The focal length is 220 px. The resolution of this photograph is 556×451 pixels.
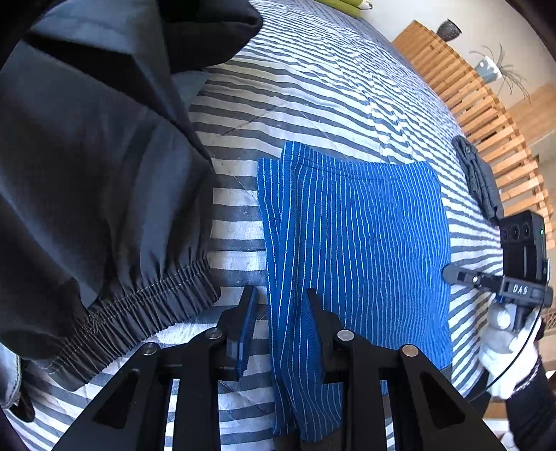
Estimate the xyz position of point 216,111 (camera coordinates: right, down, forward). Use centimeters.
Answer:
(-4.7, -8.9, 14.7)

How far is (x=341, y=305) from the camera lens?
0.135 meters

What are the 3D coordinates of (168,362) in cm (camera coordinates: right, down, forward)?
(-4.0, 4.9, 5.9)

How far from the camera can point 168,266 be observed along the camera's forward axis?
0.088m

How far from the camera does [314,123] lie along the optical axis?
0.182m

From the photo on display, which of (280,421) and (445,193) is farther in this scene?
(445,193)

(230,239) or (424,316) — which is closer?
(230,239)

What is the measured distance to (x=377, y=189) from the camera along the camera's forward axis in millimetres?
184

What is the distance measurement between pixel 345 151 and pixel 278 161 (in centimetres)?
7.4

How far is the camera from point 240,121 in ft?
0.499

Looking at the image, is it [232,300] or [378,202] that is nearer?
[232,300]

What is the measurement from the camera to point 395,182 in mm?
196

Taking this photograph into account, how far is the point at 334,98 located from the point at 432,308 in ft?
0.818

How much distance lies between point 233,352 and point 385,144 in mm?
251

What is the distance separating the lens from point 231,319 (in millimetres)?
85

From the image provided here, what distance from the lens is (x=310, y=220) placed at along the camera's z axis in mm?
147

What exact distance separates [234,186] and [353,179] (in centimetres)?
10.3
